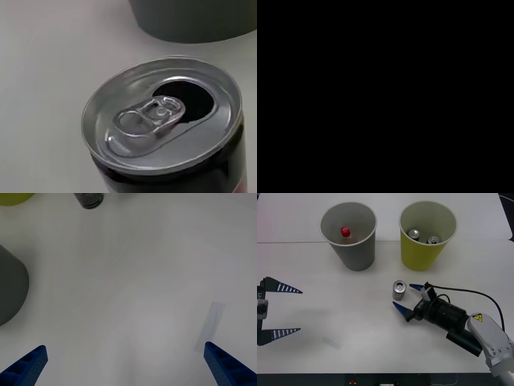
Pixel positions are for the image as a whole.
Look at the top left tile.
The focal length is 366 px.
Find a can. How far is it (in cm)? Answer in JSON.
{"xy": [167, 181], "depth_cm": 10.2}
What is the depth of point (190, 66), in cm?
13.0
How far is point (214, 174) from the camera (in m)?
0.107
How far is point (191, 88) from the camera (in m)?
0.123
